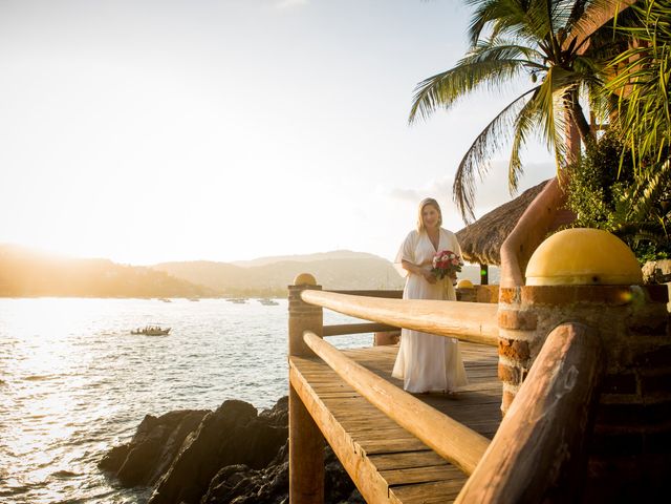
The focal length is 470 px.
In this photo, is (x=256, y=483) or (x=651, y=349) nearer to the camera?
(x=651, y=349)

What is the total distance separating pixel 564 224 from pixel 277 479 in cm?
844

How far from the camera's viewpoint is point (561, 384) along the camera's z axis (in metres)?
0.84

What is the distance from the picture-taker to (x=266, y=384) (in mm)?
32188

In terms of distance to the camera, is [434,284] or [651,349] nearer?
[651,349]

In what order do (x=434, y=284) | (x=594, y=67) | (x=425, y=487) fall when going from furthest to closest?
(x=594, y=67)
(x=434, y=284)
(x=425, y=487)

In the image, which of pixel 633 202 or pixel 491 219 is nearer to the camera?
pixel 633 202

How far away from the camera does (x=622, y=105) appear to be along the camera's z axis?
868 centimetres

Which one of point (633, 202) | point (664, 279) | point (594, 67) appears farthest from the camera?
point (594, 67)

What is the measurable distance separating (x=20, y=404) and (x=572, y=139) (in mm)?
32607

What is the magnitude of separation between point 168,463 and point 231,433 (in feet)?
11.4

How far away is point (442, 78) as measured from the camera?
10812 mm

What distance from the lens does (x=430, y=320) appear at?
1786 millimetres

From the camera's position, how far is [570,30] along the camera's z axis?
35.1 feet

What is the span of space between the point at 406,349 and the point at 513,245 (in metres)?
6.99

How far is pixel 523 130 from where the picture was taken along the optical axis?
1125 centimetres

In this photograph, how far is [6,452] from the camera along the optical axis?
19.7 meters

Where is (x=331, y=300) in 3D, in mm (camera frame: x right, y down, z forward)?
(-29, 386, 3748)

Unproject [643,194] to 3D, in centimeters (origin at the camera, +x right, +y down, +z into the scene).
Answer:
(507, -94, 779)

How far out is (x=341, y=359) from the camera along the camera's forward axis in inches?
126

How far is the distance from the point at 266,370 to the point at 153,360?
1481cm

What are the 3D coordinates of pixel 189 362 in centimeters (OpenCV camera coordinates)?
(-1389, 1050, 4494)

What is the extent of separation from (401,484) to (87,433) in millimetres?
24225
